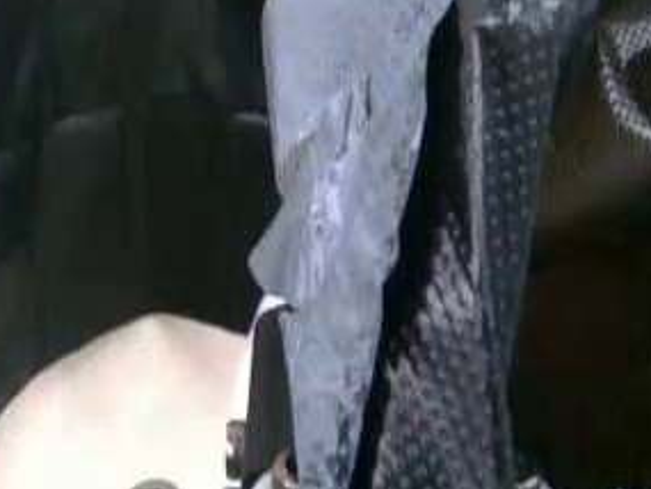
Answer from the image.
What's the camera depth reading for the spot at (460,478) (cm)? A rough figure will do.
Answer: It's about 9 centimetres away.
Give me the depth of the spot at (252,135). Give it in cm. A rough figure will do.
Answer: Around 45 centimetres.
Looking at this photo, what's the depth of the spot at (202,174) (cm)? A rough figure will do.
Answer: I'd estimate 46 centimetres.
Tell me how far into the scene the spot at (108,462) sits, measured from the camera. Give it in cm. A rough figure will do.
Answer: Estimated at 51 centimetres.
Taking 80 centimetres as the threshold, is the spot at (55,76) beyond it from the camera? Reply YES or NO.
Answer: NO.
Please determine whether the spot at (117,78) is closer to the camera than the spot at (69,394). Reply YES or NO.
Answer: YES.
